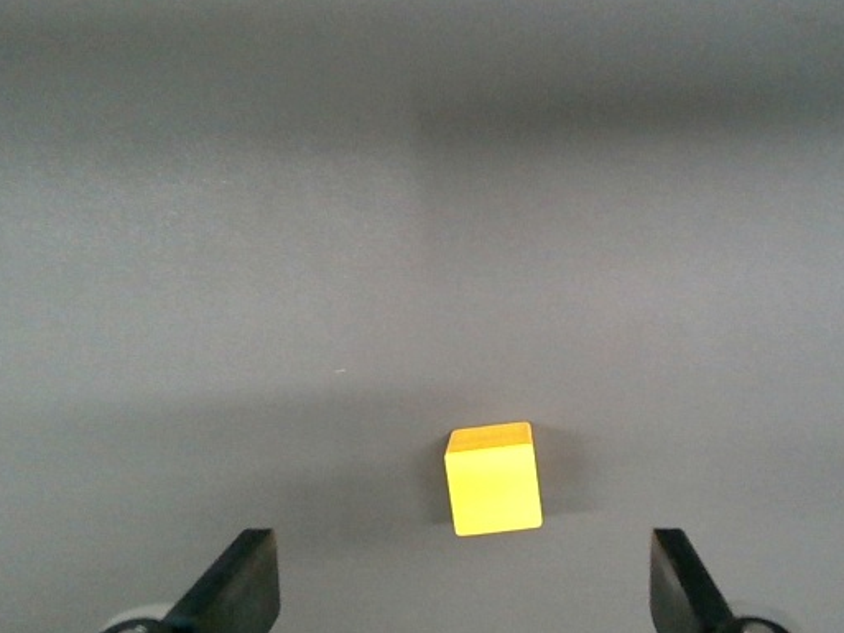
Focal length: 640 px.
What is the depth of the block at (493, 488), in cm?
37.7
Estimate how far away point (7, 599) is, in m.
0.427
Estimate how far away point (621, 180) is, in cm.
38.8
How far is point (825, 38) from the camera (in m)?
0.377
